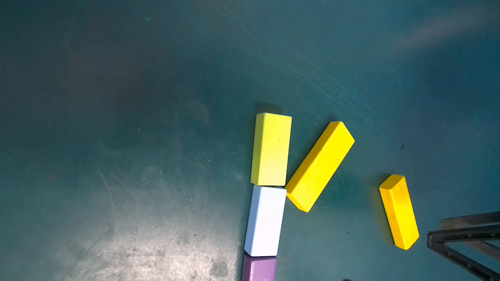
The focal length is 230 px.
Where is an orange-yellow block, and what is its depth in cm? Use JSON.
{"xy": [394, 192], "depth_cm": 27.0}
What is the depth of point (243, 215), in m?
0.213
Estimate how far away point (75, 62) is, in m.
0.153
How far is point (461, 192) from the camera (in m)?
0.352
